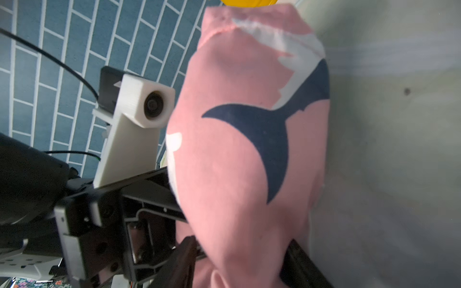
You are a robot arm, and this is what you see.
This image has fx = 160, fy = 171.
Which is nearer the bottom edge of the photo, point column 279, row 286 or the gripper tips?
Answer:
Point column 279, row 286.
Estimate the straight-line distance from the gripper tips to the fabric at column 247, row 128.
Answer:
6.8 cm.
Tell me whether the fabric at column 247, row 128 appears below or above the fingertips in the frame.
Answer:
Above.
